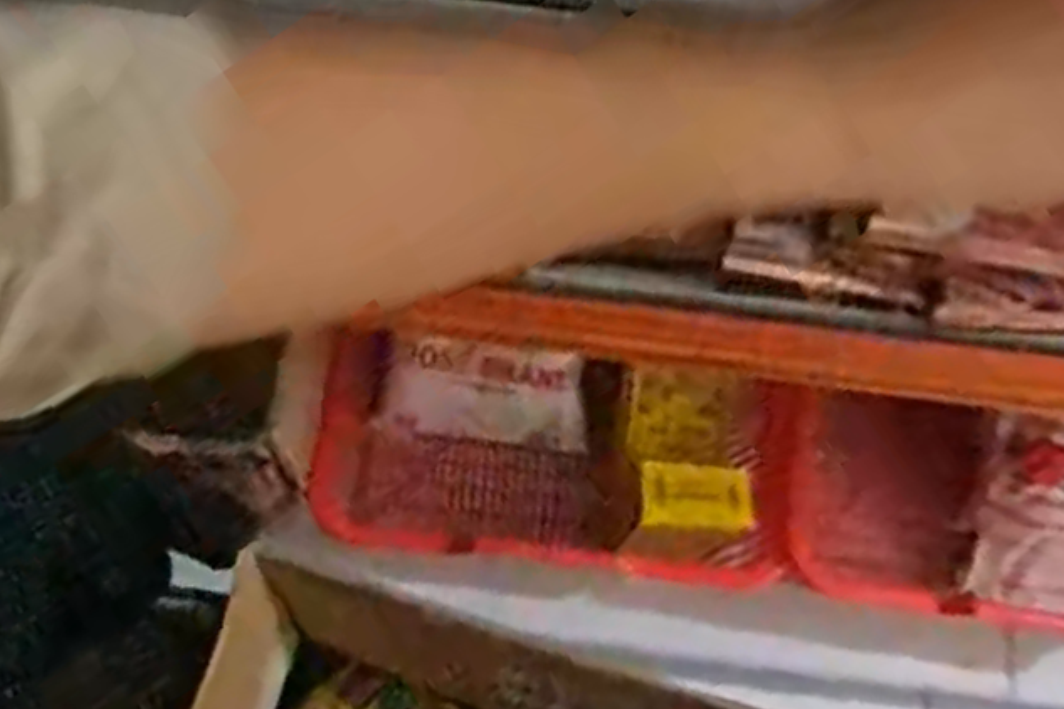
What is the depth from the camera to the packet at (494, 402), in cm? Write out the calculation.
Opposite edges: (381, 383), (584, 409)
True size parallel to the image plane ≈ 14.7 cm
Size in pixels = √((584 − 381)² + (409 − 383)²) = 205 px
Focal length ≈ 1120 px
Distance from the camera = focal length × true size / size in pixels = 1120 × 14.7 / 205 = 80.3 cm
